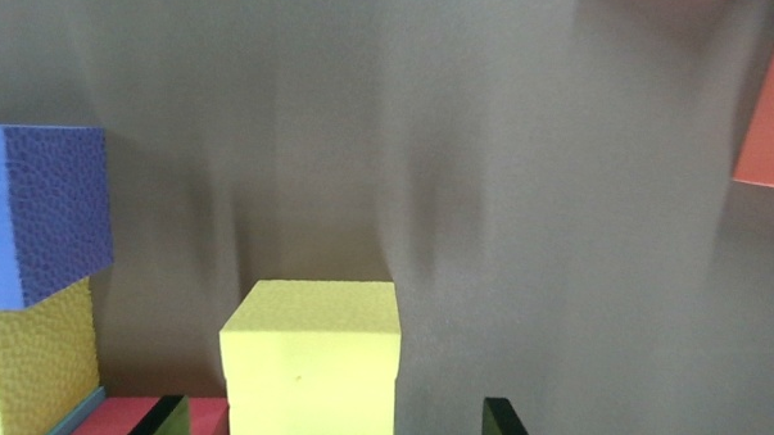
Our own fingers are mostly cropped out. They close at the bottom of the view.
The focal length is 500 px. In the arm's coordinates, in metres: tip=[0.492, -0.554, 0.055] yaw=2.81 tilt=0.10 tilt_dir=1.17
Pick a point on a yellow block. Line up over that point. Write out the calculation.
Yellow block: at (311, 388)
Spot straight below the gripper: (336, 425)
Error right in the picture ≈ -0.007 m
Error up in the picture ≈ 0.014 m
Picture right, in the arm's axes = (cos(yaw), sin(yaw)) = (cos(2.81), sin(2.81)) = (-0.946, 0.326)
Picture up, in the arm's axes = (-sin(yaw), cos(yaw)) = (-0.326, -0.946)
Move = error right × picture right + error up × picture up = -0.007 × (-0.946, 0.326) + 0.014 × (-0.326, -0.946) = (0.002, -0.016) m
Target = tip + move = (0.492, -0.554) + (0.002, -0.016) = (0.494, -0.570) m
Distance to move = √(0.002² + (-0.016)²) = 0.016 m
Lined up already (within 0.02 m)? 0.016 < 0.02, so yes
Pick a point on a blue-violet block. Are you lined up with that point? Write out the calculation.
Blue-violet block: at (28, 213)
Spot straight below the gripper: (336, 425)
Error right in the picture ≈ -0.103 m
Error up in the picture ≈ 0.070 m
Picture right, in the arm's axes = (cos(yaw), sin(yaw)) = (cos(2.81), sin(2.81)) = (-0.946, 0.326)
Picture up, in the arm's axes = (-sin(yaw), cos(yaw)) = (-0.326, -0.946)
Move = error right × picture right + error up × picture up = -0.103 × (-0.946, 0.326) + 0.070 × (-0.326, -0.946) = (0.075, -0.100) m
Target = tip + move = (0.492, -0.554) + (0.075, -0.100) = (0.567, -0.654) m
Distance to move = √(0.075² + (-0.100)²) = 0.125 m
Lined up (within 0.02 m)? 0.125 ≥ 0.02, so no
